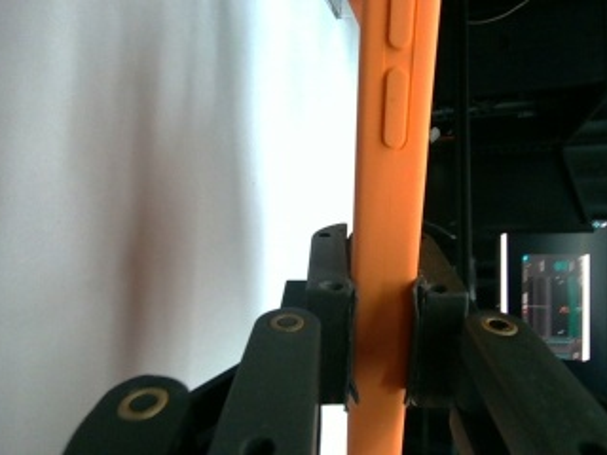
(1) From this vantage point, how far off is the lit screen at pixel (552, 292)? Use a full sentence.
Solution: The lit screen at pixel (552, 292) has a depth from the camera of 134.0 centimeters.
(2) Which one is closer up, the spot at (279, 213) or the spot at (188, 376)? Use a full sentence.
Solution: Of the spot at (279, 213) and the spot at (188, 376), the camera is closer to the spot at (188, 376).
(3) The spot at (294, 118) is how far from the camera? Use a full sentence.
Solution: From the viewpoint of this photo, the spot at (294, 118) is 26.5 centimeters away.
